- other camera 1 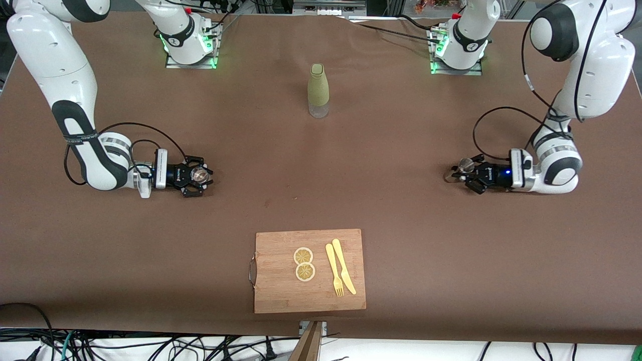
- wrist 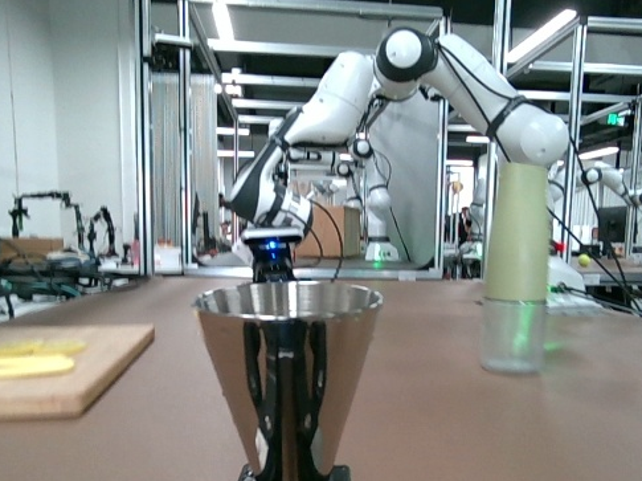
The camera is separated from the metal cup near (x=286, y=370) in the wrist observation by 0.106m.
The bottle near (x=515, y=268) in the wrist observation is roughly 0.063m across.
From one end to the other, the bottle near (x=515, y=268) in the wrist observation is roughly 0.229m.
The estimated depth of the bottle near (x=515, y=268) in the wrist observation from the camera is 0.563m.
